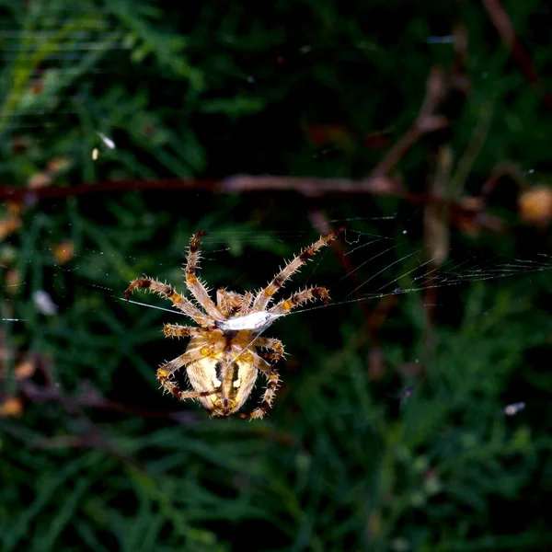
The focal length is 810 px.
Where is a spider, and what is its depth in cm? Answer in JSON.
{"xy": [228, 335], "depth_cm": 10.8}
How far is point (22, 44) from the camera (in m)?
0.130
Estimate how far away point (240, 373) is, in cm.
10.7
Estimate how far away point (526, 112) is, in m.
0.143
